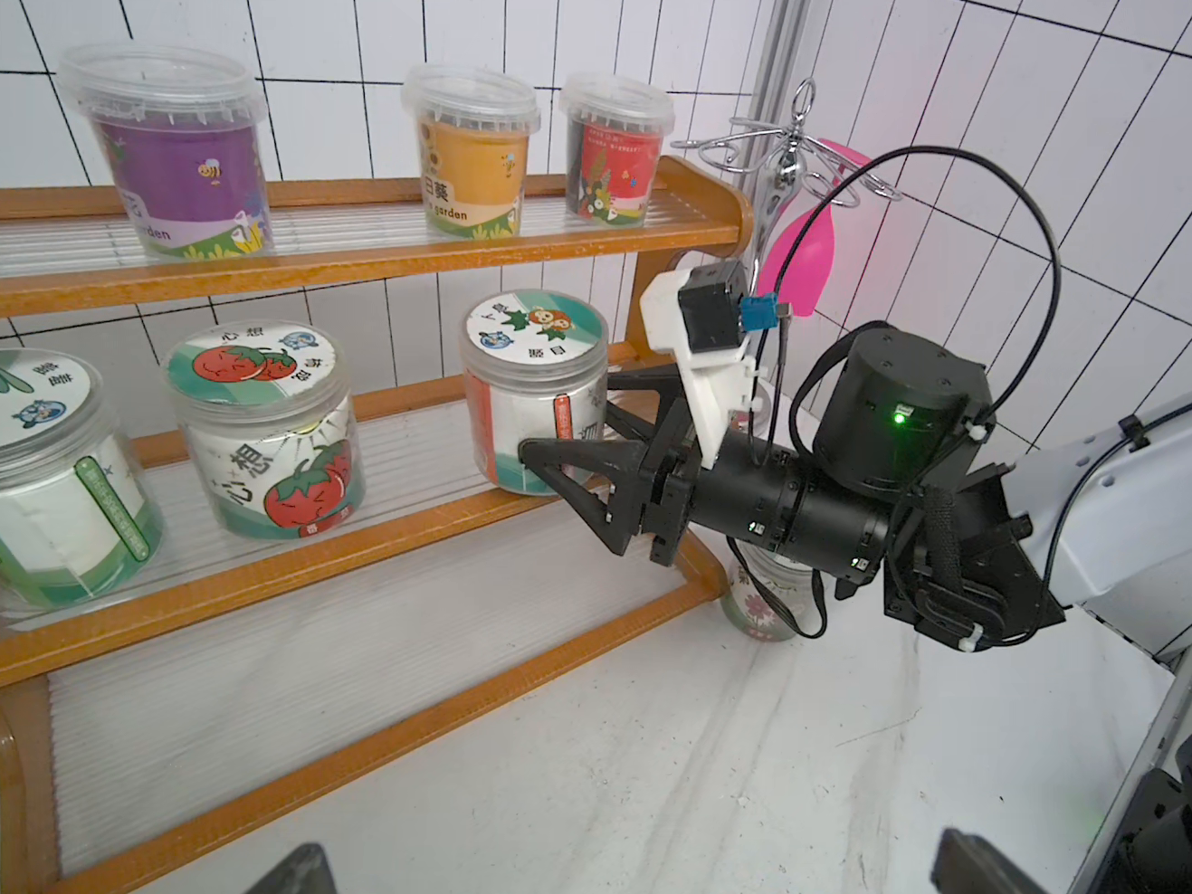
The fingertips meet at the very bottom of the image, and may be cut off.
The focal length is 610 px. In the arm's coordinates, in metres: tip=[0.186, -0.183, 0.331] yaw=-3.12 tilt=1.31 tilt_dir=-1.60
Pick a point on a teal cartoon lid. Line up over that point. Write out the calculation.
Teal cartoon lid: at (253, 370)
Spot straight below the gripper: below the image
Offset right in the image ≈ -0.174 m
Offset up in the image ≈ 0.239 m
Image right, in the arm's axes = (cos(yaw), sin(yaw)) = (cos(-3.12), sin(-3.12)) = (-1.000, -0.022)
Image up, in the arm's axes = (-sin(yaw), cos(yaw)) = (0.022, -1.000)
Move = offset right * image right + offset up * image up = -0.174 * (-1.000, -0.022) + 0.239 * (0.022, -1.000) = (0.179, -0.235) m
Goal = tip + move = (0.186, -0.183) + (0.179, -0.235) = (0.365, -0.418) m
Length of the move = sqrt(0.179^2 + (-0.235)^2) = 0.295 m
Lined up before the move (within 0.02 m)? 0.295 >= 0.02, so no
